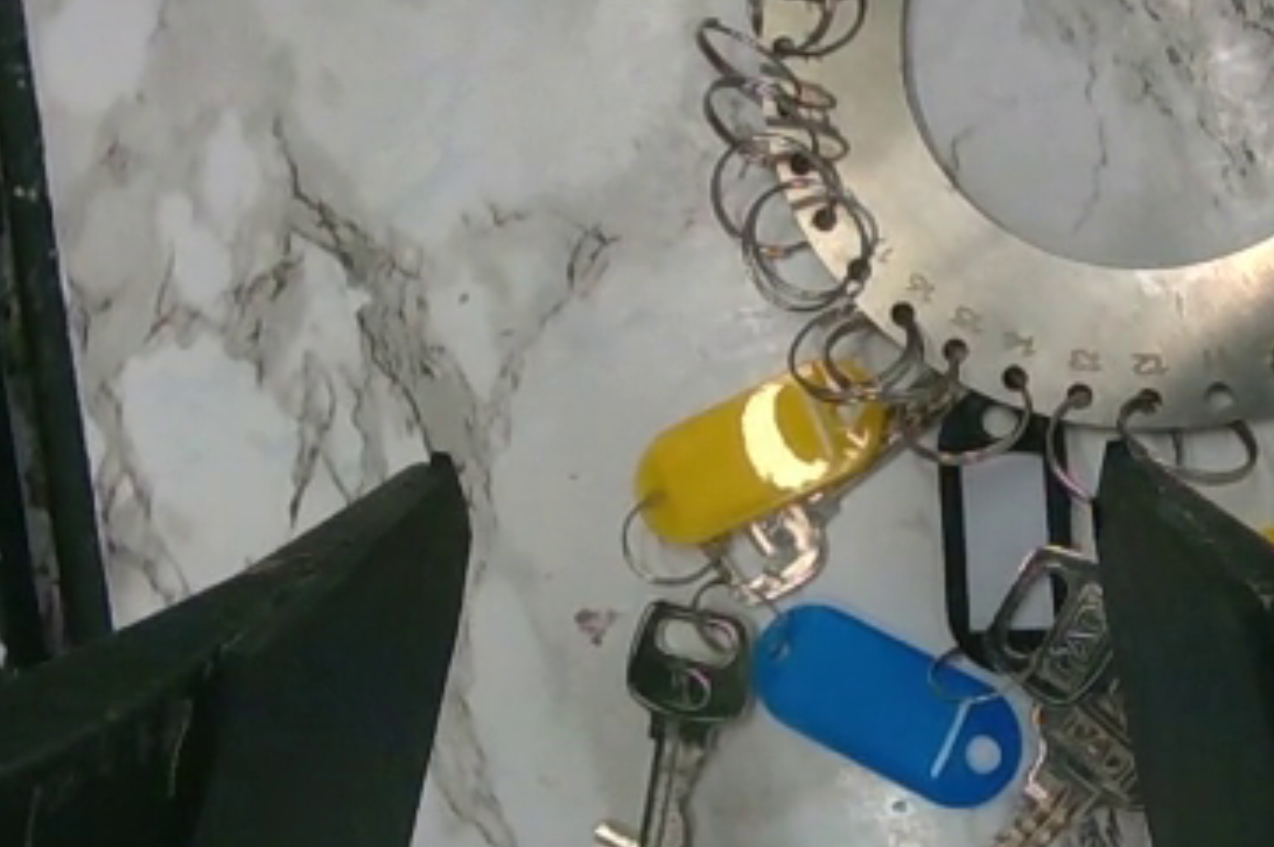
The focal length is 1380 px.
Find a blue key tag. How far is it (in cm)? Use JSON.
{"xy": [841, 680], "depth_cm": 23.7}
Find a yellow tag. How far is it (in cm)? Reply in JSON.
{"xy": [771, 446], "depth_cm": 24.6}
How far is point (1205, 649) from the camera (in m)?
0.110
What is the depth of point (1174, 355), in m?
0.230
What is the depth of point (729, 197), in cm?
25.7
